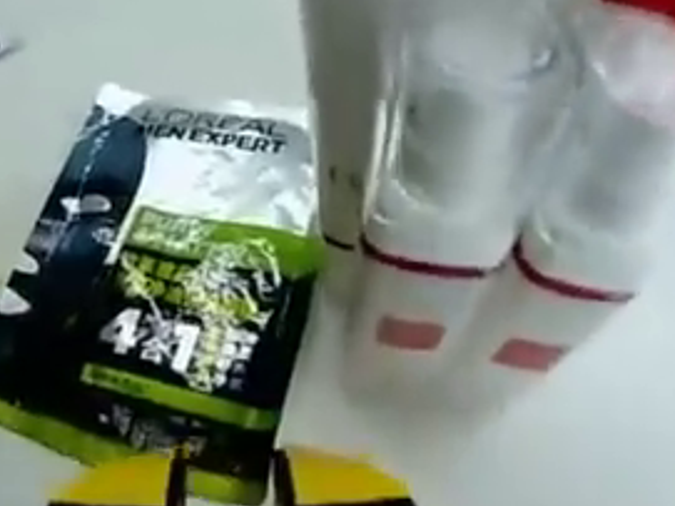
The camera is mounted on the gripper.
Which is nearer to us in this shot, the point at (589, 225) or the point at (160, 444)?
point at (589, 225)
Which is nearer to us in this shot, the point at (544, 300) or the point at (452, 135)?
point at (452, 135)
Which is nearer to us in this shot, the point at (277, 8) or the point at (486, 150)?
point at (486, 150)
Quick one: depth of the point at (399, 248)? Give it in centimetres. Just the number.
8.9
